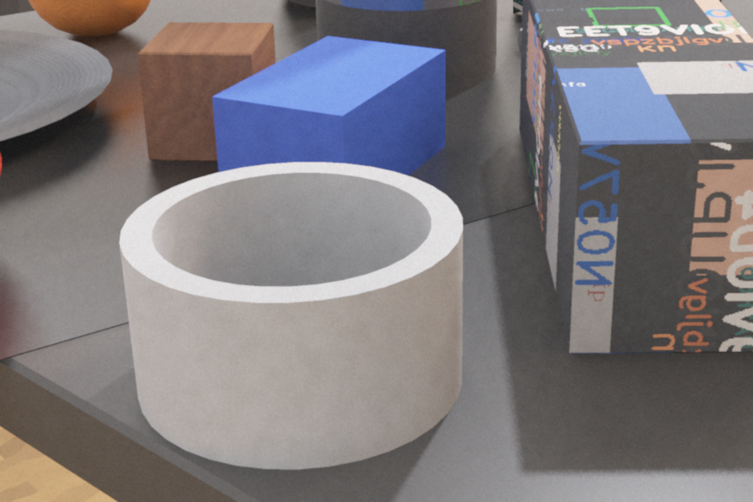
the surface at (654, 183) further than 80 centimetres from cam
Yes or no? No.
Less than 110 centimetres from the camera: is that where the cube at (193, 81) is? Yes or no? Yes.
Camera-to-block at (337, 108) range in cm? Roughly 45.6 centimetres.
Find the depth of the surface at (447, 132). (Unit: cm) Roughly 55.3 centimetres.
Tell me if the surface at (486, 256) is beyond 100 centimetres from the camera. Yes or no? No.
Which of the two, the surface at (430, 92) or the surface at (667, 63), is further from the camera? The surface at (430, 92).
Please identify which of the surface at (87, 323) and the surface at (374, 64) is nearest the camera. The surface at (87, 323).
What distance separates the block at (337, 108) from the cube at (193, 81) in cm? Roughly 8.3 centimetres.
